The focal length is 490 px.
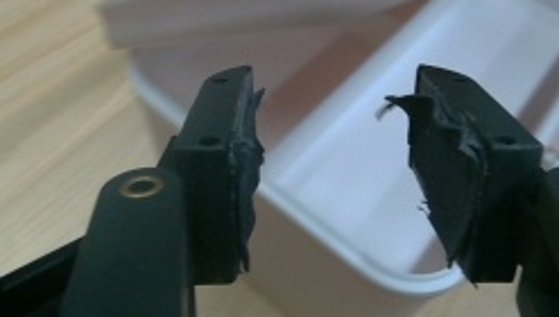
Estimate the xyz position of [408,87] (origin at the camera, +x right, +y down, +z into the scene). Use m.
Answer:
(0.063, -0.035, 0.234)

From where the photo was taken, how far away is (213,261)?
8.6 centimetres

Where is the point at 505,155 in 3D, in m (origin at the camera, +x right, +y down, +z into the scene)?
(0.036, -0.001, 0.077)

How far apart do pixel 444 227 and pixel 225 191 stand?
4.4cm

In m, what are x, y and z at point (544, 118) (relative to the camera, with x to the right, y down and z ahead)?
(0.114, -0.017, 0.204)

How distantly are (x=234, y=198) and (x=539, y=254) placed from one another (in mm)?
49

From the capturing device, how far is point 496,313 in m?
0.285

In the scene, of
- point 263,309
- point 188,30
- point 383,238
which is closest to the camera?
point 188,30

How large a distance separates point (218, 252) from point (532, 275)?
5.2 centimetres

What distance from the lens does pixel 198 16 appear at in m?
0.140

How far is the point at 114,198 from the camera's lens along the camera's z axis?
0.074 m

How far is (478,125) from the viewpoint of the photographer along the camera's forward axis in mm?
83

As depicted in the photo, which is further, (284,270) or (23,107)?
(23,107)

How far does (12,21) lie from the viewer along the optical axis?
15.22 inches

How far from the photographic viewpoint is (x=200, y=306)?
277 millimetres

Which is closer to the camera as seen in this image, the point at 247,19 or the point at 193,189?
the point at 193,189

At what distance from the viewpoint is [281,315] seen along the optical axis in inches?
10.91

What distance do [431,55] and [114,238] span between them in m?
0.213

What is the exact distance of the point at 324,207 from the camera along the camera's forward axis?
19.7 cm

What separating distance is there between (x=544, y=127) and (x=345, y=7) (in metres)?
0.131

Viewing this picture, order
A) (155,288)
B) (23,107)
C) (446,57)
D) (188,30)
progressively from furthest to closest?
(23,107)
(446,57)
(188,30)
(155,288)

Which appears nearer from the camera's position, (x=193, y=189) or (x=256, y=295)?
(x=193, y=189)

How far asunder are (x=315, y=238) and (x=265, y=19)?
0.268 ft
